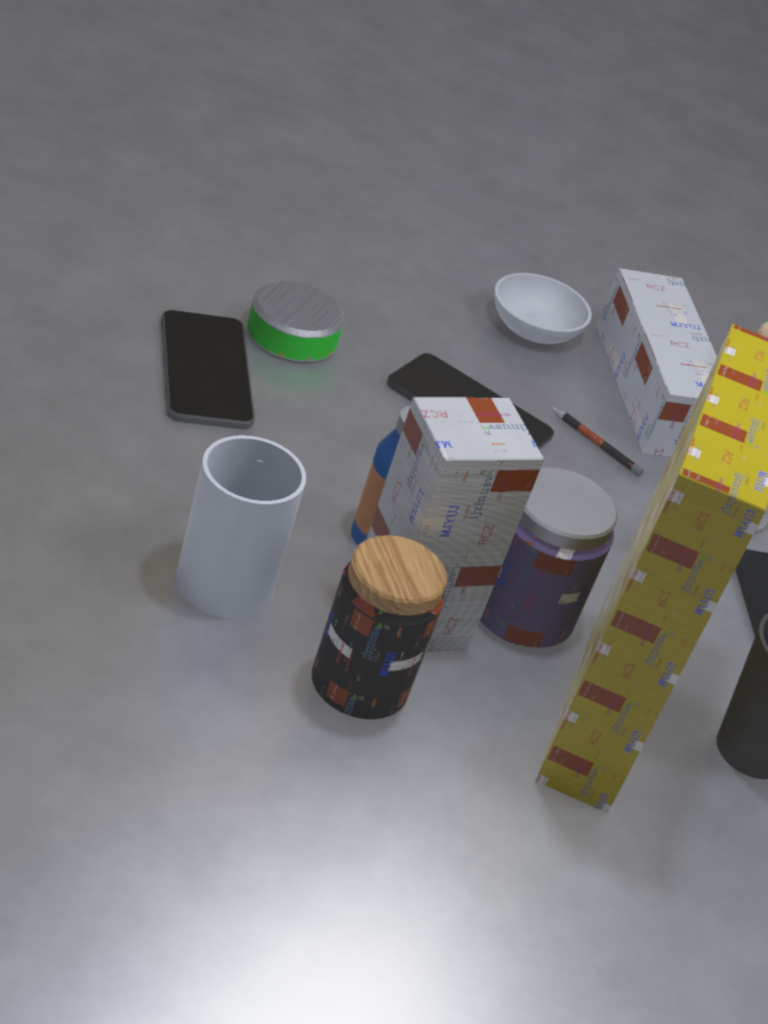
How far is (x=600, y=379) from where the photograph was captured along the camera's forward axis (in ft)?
5.276

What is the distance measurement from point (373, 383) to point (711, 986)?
637mm

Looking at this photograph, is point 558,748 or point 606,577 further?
point 606,577

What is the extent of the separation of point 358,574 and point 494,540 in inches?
4.81

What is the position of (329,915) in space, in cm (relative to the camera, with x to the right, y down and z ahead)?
(-3.4, 25.5, 105.5)

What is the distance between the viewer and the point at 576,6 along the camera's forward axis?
2316mm

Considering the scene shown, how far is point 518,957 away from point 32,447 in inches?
21.95

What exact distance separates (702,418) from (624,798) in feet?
0.980

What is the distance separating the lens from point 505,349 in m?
1.606

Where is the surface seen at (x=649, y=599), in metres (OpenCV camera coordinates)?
(0.169, 0.056, 1.066)

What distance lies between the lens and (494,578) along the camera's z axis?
1.224 meters

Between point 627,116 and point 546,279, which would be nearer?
point 546,279

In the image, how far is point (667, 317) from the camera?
1.588 m

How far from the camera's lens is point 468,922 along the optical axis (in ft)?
3.537

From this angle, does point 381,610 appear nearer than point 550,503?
Yes

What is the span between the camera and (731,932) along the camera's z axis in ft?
3.698

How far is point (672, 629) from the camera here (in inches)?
42.24
